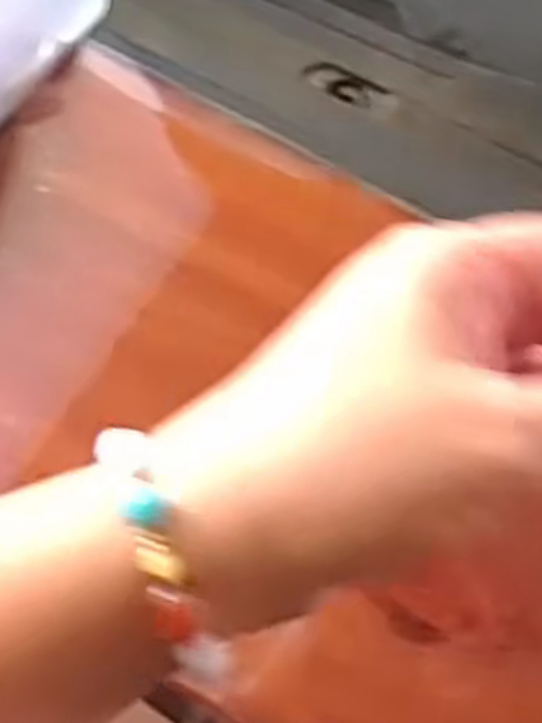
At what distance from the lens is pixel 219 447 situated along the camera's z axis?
0.251 m

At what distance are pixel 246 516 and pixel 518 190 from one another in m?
0.257

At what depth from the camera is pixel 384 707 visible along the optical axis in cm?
35.7

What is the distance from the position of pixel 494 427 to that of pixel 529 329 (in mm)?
50

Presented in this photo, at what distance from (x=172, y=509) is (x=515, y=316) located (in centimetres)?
9.4

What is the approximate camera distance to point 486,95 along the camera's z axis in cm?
48.8

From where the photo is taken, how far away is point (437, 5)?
516 mm

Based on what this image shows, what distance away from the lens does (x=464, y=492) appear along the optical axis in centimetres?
24.3

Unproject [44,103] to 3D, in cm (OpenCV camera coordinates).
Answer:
(-9.3, -10.7, 49.1)

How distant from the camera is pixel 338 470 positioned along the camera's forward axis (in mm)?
242

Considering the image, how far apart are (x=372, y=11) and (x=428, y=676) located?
0.293m

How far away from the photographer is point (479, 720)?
1.150ft

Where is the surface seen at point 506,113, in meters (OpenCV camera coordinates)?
(0.096, -0.101, 0.482)

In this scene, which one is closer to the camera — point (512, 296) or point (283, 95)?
point (512, 296)

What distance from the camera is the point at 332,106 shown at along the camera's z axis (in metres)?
0.497

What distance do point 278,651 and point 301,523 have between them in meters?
0.131

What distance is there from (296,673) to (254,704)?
1.5cm

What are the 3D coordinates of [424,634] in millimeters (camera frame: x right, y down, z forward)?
(46, 80, 363)

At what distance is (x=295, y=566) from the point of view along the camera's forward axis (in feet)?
0.810
